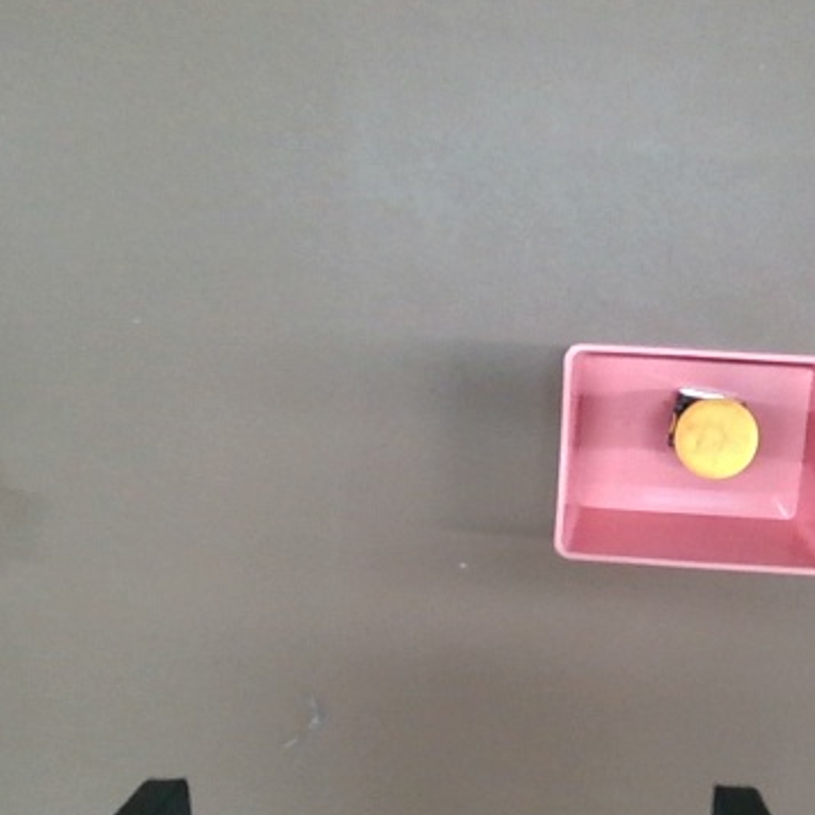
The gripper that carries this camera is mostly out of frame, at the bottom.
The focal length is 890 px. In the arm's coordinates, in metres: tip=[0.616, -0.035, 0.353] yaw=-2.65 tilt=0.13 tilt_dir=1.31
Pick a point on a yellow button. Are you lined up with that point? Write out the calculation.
Yellow button: at (713, 438)
Going straight down, the gripper lands at: (549, 459)
Gap right in the image ≈ 0.081 m
Gap up in the image ≈ 0.027 m
Image right, in the arm's axes = (cos(yaw), sin(yaw)) = (cos(-2.65), sin(-2.65)) = (-0.882, -0.472)
Image up, in the arm's axes = (-sin(yaw), cos(yaw)) = (0.472, -0.882)
Move = gap right × image right + gap up × image up = 0.081 × (-0.882, -0.472) + 0.027 × (0.472, -0.882) = (-0.059, -0.062) m
Goal = tip + move = (0.616, -0.035) + (-0.059, -0.062) = (0.557, -0.097) m
Length of the move = √((-0.059)² + (-0.062)²) = 0.086 m
Lined up (within 0.02 m)? 0.086 ≥ 0.02, so no
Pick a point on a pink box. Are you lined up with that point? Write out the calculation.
Pink box: at (632, 507)
Going straight down, the gripper lands at: (549, 459)
Gap right in the image ≈ 0.048 m
Gap up in the image ≈ -0.027 m
Image right, in the arm's axes = (cos(yaw), sin(yaw)) = (cos(-2.65), sin(-2.65)) = (-0.882, -0.472)
Image up, in the arm's axes = (-sin(yaw), cos(yaw)) = (0.472, -0.882)
Move = gap right × image right + gap up × image up = 0.048 × (-0.882, -0.472) + (-0.027) × (0.472, -0.882) = (-0.055, 0.001) m
Goal = tip + move = (0.616, -0.035) + (-0.055, 0.001) = (0.561, -0.034) m
Length of the move = √((-0.055)² + 0.001²) = 0.055 m
Lined up (within 0.02 m)? 0.055 ≥ 0.02, so no
